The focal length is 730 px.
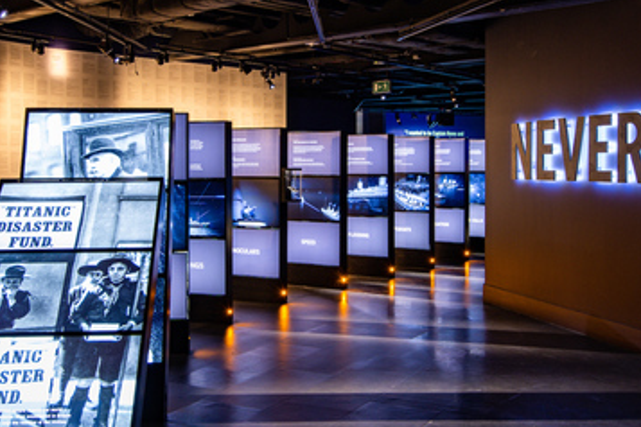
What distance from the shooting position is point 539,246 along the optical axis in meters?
9.66

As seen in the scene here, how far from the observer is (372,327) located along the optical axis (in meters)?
9.23

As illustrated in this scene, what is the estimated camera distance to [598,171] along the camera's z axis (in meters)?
8.53

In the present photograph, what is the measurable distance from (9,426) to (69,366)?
42 cm

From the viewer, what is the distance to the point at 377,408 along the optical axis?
5993mm

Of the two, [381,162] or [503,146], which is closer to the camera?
[503,146]

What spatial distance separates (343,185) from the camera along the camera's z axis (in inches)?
472

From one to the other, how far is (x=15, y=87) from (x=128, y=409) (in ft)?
28.1

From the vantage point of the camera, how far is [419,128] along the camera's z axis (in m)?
25.2

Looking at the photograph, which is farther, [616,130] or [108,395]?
[616,130]

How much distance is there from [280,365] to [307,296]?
416cm

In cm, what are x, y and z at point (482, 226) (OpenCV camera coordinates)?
(376, 31, 1723)

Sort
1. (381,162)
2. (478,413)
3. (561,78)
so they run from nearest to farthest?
(478,413) < (561,78) < (381,162)

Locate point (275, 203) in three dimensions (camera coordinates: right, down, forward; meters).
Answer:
(-0.68, -0.15, 10.69)

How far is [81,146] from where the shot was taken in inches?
207

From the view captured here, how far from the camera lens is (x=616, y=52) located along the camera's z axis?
823cm

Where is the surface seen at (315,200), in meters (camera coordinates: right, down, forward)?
(-0.11, -0.23, 12.27)

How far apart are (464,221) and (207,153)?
25.6 ft

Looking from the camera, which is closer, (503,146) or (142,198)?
(142,198)

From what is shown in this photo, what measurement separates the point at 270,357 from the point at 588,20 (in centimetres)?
538

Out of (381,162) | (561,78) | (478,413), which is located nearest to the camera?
(478,413)

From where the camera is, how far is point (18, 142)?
1106 centimetres

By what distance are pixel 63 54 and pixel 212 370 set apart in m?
6.82
